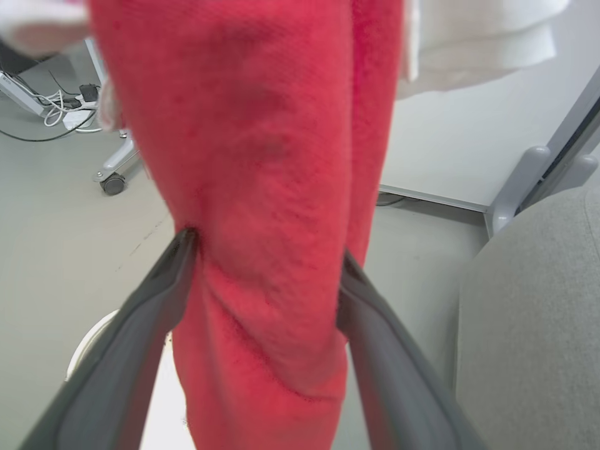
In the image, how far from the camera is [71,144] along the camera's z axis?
938 millimetres

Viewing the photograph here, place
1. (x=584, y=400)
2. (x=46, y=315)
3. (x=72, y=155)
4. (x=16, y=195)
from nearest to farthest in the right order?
1. (x=584, y=400)
2. (x=46, y=315)
3. (x=16, y=195)
4. (x=72, y=155)

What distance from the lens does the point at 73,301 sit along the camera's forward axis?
0.57 m

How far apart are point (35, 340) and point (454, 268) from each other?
2.820 feet

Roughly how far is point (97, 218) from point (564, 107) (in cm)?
99.5

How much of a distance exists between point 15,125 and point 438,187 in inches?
57.17

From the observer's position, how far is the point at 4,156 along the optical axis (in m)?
0.88

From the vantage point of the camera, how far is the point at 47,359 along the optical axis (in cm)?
49.1

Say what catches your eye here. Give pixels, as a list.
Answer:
- fabric (263, 156)

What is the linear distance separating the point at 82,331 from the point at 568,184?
0.97m

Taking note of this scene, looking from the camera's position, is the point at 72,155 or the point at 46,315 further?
the point at 72,155

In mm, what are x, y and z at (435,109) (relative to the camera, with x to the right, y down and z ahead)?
(251, -217, 596)

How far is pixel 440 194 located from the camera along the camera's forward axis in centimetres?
72.7

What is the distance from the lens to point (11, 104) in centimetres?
111.3

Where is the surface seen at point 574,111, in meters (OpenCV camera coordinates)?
(0.457, -0.189, 0.541)

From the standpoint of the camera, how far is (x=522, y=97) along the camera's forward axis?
545mm

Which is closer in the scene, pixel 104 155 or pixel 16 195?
pixel 16 195

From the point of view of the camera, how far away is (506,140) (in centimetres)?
60.3
